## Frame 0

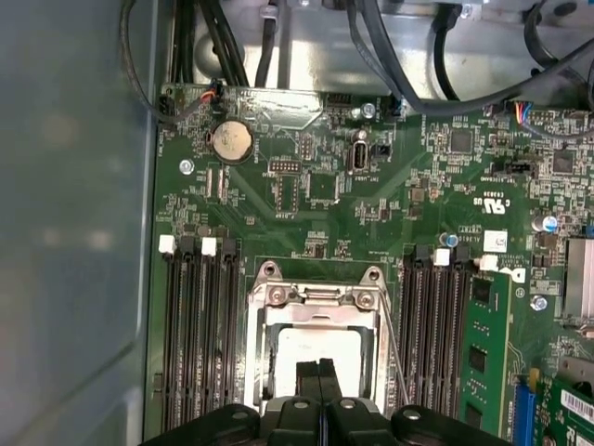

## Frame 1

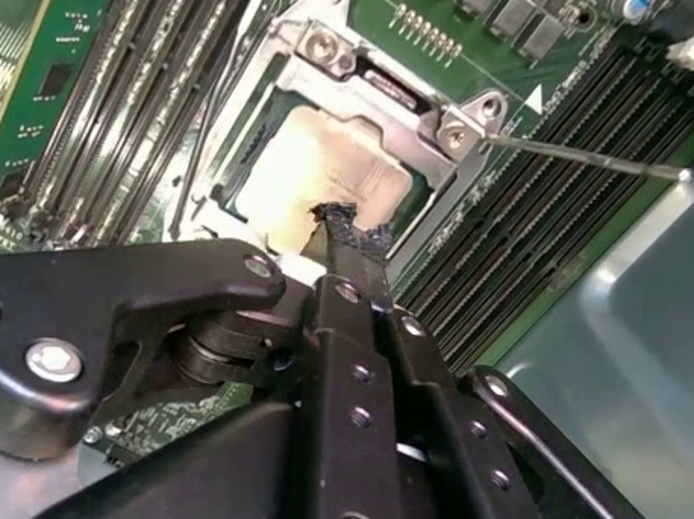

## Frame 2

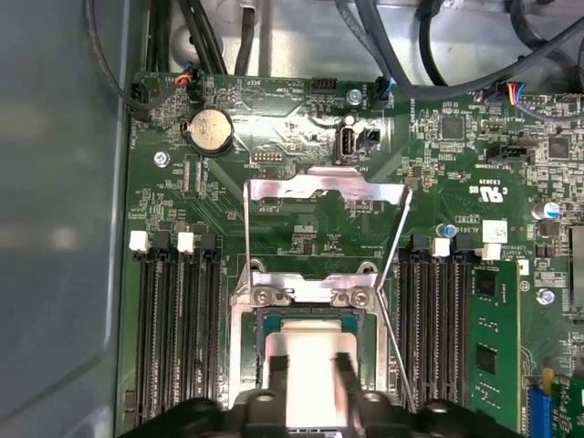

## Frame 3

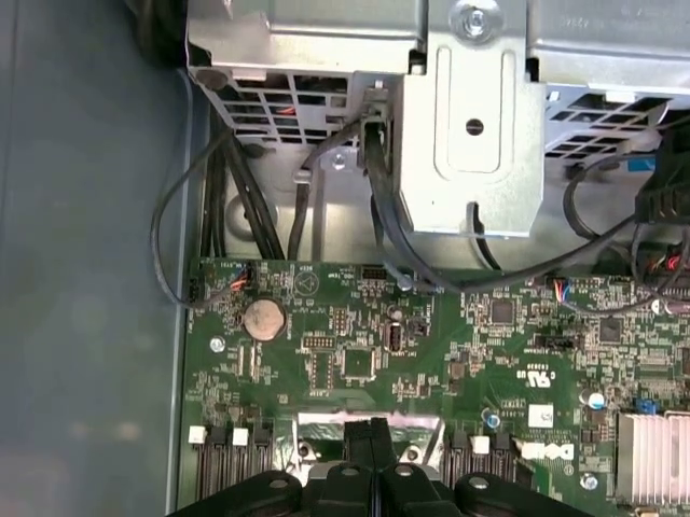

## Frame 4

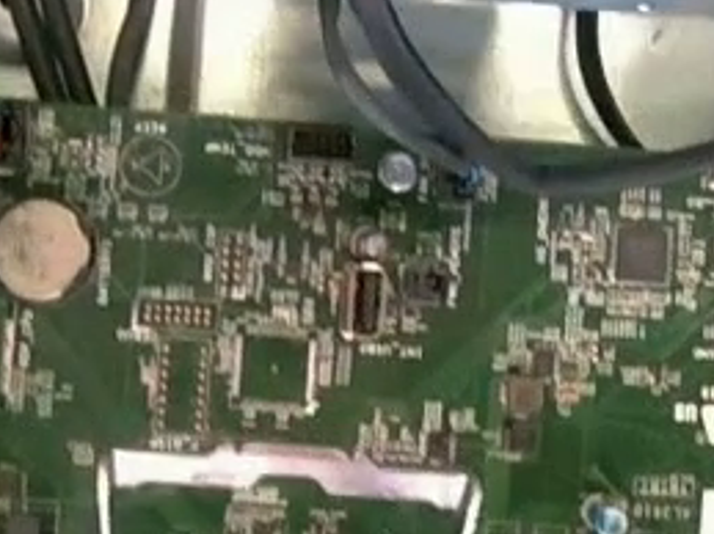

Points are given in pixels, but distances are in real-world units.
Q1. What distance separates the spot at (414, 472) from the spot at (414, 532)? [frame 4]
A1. 1.2 cm

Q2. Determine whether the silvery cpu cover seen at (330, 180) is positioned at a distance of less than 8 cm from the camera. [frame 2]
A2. nope

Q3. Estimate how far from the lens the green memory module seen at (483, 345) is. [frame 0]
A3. 18.0 cm

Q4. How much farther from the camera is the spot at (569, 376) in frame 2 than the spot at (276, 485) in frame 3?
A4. 6.3 cm

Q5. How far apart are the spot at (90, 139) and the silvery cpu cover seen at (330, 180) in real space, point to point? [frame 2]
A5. 9.7 cm

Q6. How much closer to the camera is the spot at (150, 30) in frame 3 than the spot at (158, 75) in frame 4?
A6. 8.6 cm

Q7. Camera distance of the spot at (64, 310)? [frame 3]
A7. 11.7 cm

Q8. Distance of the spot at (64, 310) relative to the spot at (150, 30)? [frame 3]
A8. 10.1 cm

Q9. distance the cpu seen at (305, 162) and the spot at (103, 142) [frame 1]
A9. 6.0 cm

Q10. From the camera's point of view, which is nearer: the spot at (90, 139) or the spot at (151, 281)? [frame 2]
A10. the spot at (90, 139)

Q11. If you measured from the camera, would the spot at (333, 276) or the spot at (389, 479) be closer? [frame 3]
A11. the spot at (389, 479)

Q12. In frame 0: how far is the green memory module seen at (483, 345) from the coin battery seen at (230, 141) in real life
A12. 16.2 cm

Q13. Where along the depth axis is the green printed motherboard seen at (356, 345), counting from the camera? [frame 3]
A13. 22.0 cm

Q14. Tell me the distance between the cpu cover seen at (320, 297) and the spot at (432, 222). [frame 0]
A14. 7.3 cm

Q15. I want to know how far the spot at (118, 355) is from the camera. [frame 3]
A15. 15.3 cm

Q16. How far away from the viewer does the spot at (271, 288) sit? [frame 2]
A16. 16.9 cm

